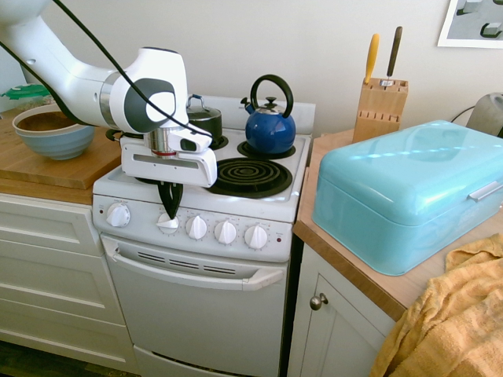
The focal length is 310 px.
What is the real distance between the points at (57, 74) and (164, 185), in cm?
27.6
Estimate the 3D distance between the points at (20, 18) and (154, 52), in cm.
21.1
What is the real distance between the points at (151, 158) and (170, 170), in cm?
4.5
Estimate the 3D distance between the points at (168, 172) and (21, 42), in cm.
30.7
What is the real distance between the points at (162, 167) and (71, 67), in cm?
23.0
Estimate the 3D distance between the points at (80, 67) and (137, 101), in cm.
12.4
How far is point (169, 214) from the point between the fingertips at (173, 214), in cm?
1.4
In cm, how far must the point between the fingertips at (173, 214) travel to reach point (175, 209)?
2.8
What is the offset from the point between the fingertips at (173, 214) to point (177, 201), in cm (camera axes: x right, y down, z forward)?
1.6, -3.1, -3.0
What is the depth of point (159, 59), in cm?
50.4
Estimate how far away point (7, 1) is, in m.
0.287
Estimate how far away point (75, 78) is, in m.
0.476
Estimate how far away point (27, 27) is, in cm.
37.4
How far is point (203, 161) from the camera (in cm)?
59.2
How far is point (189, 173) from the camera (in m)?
0.618
